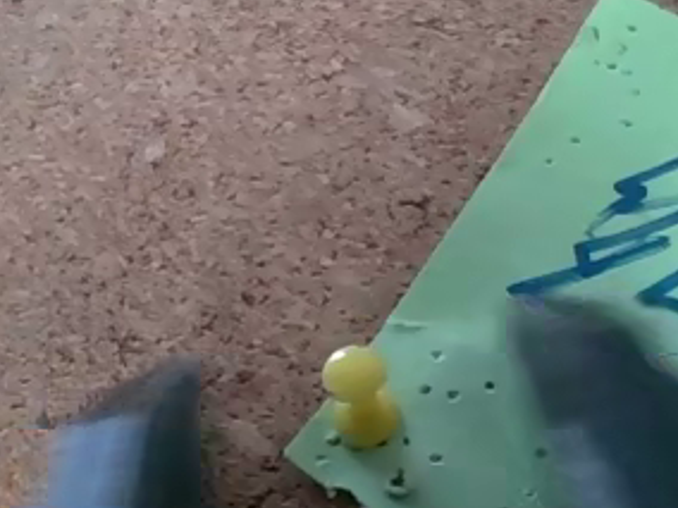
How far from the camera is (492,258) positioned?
12.3 centimetres

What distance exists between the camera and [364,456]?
4.33 inches

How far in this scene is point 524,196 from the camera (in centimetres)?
12.7

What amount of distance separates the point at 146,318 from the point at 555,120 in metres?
0.062

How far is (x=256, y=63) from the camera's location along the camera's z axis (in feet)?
0.481

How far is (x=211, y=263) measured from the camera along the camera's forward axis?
128 millimetres

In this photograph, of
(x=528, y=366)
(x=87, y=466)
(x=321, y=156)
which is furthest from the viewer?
(x=321, y=156)

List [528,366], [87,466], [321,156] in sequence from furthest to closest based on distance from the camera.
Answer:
[321,156]
[528,366]
[87,466]

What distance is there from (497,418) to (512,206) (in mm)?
30

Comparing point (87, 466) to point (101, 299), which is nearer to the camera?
point (87, 466)

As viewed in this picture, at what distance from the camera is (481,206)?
0.417ft

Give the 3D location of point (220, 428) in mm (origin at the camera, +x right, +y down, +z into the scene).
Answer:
(-15, 22, 115)

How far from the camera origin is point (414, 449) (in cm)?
11.0

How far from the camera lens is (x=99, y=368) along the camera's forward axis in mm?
121

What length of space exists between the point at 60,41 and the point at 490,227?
0.079 m

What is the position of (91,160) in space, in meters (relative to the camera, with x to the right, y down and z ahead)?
(-0.037, -0.014, 0.140)

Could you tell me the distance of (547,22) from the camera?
0.143 meters

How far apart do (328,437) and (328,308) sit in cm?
1.8

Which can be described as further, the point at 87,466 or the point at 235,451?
the point at 235,451

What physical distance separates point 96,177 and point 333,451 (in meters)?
0.057

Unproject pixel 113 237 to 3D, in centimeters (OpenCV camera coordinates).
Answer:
(-3.2, -0.2, 13.2)

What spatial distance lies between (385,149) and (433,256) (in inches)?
0.76
